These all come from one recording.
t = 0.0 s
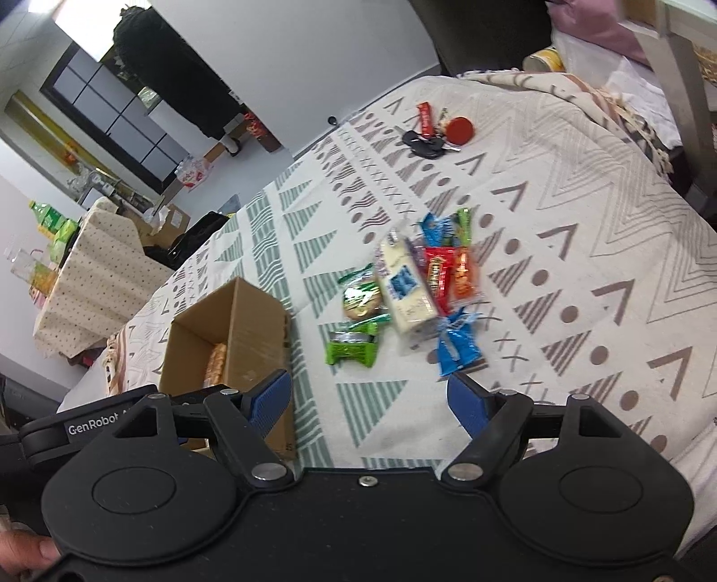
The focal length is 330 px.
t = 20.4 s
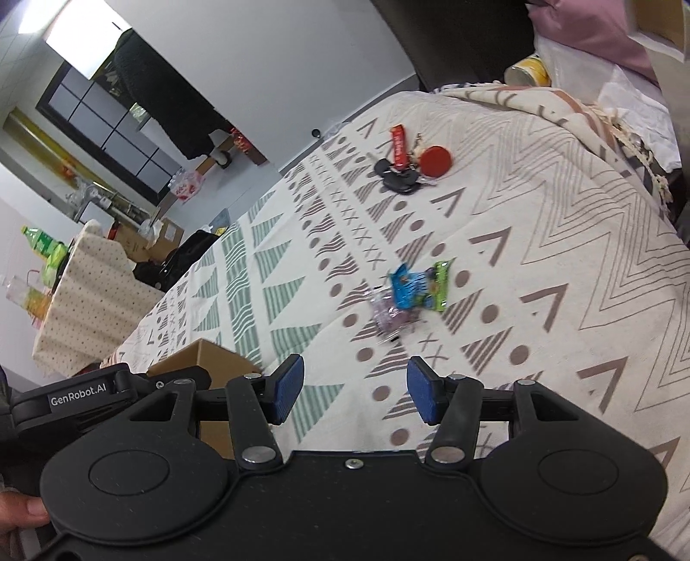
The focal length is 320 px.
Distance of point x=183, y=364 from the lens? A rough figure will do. 36 centimetres
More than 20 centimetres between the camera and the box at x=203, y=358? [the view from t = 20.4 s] Yep
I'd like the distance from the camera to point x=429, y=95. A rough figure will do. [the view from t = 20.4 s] 45 centimetres
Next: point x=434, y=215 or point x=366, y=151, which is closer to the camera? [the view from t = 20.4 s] Point x=434, y=215
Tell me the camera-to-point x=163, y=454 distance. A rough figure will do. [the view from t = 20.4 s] 5 centimetres
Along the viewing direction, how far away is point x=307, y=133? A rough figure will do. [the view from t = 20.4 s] 145 centimetres
